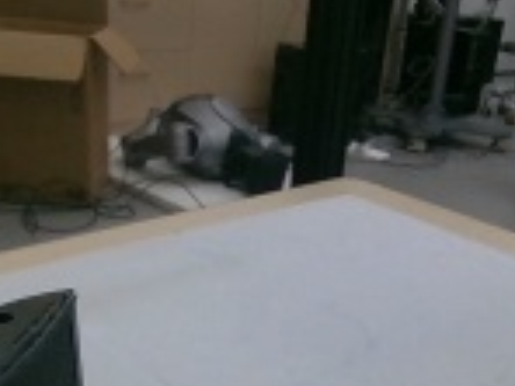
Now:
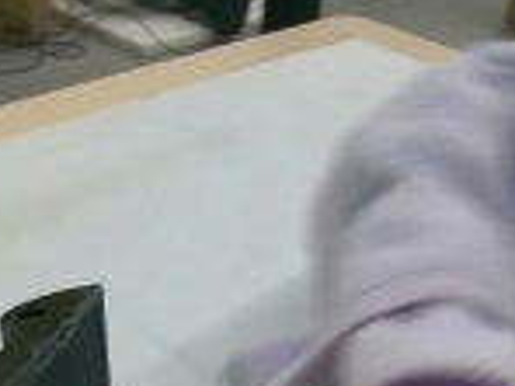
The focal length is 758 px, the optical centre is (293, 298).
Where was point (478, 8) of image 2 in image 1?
[497, 180]
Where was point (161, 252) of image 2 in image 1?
[178, 332]
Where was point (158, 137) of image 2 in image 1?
[184, 259]
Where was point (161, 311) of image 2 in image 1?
[174, 368]
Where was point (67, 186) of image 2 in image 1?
[113, 288]
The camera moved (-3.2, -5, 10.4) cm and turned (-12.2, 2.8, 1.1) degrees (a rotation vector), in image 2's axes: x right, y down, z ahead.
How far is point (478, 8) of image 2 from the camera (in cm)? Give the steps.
Match in image 1: (497, 180)
Lens distortion: small
Without the rotation = (497, 180) rotated by (12.2, -2.8, -1.1) degrees = (464, 5)
Parallax in x = 464 - 478 = -14 px
Pixels from centre = 464 - 293 = 171 px
Depth = (focal length × move right - pixels from centre × move ahead) / parallax = (758 × (-3.2) - 171 × 10.4) / (-14) = (-2425.6 - 1778.4) / (-14) = -4204 / (-14) = 300.3 cm
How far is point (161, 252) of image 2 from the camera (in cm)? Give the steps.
Match in image 1: (178, 332)
Lens distortion: small
Without the rotation = (178, 332) rotated by (12.2, -2.8, -1.1) degrees = (137, 172)
Parallax in y = 172 - 252 = -80 px
Pixels from centre = 172 - 298 = -126 px
Depth = (focal length × move down - pixels from centre × move ahead) / parallax = (758 × (-5) - (-126) × 10.4) / (-80) = (-3790 - (-1310.4)) / (-80) = -2479.6 / (-80) = 31.0 cm
